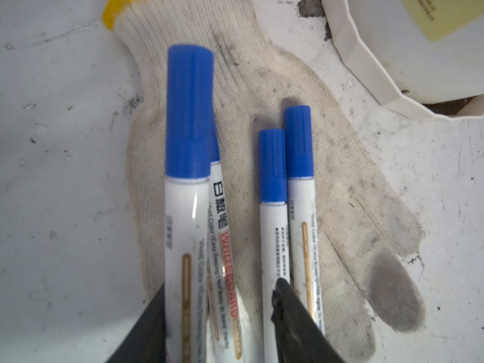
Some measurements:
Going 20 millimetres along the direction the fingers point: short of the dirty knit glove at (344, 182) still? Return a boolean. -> True
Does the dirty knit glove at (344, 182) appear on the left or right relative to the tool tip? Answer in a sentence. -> To center on the dirty knit glove at (344, 182), the arm must translate right.
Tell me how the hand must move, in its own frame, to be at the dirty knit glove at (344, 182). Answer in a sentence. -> The gripper should go 71 millimetres right, 20 millimetres up and 51 millimetres forward.
